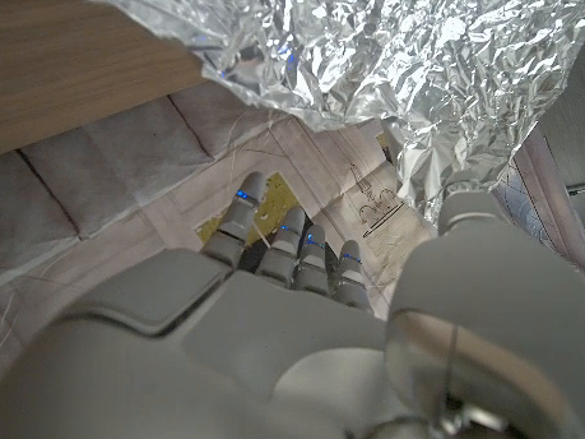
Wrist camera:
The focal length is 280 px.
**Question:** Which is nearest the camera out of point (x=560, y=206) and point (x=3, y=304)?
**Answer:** Point (x=3, y=304).

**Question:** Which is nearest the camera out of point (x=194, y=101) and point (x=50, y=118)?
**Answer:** Point (x=50, y=118).

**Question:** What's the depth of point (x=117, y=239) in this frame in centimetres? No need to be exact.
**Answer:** 41 cm.

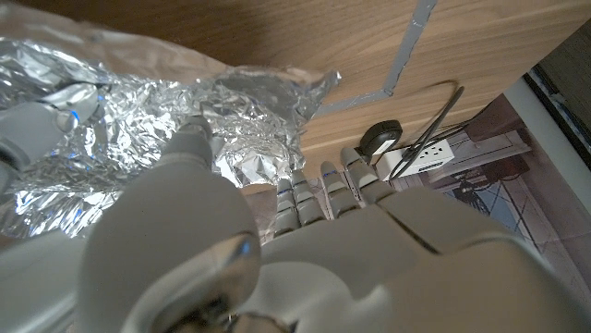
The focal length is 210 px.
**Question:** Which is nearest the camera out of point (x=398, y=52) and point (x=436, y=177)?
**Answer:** Point (x=398, y=52).

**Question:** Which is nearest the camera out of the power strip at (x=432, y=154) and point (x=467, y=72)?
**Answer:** Point (x=467, y=72).

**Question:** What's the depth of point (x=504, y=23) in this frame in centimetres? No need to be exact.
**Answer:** 21 cm.

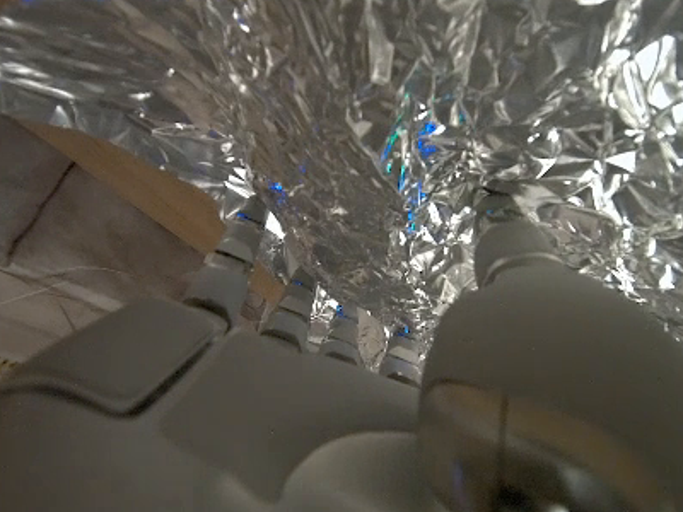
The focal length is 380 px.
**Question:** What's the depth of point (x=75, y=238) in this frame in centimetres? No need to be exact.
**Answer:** 38 cm.

